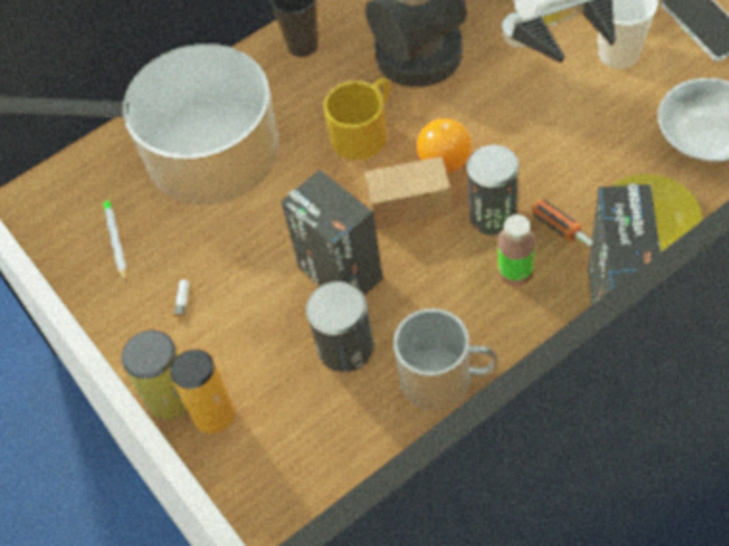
Operator: ok so the mug at (356, 110) and the point at (535, 6), which one is further away from the camera in this shot
Robot: the mug at (356, 110)
Operator: What is the distance between the camera and the bowl at (710, 120)? Roughly is fine.
Robot: around 5 feet
Operator: For this image, determine the depth of the point at (310, 37). Roughly is fine.
Robot: around 6 feet
Operator: distance from the can at (202, 391) to the bowl at (710, 120)? Roughly is fine.
Robot: around 3 feet
Operator: Estimate the real-world distance between the point at (191, 145) and the point at (535, 6). Roughly is fine.
Robot: around 2 feet
Operator: Determine whether the can at (202, 391) is positioned at a distance of less than 7 feet from the camera. (Y/N)
Robot: Y
